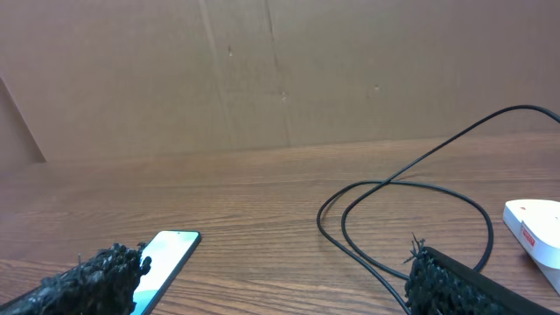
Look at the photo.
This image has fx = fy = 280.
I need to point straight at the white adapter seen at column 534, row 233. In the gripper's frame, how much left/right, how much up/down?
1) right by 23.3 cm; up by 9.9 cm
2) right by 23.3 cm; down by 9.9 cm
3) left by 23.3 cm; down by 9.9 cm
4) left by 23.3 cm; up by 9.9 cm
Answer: 2
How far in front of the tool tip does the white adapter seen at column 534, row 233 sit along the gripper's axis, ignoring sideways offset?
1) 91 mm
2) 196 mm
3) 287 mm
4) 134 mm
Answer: 4
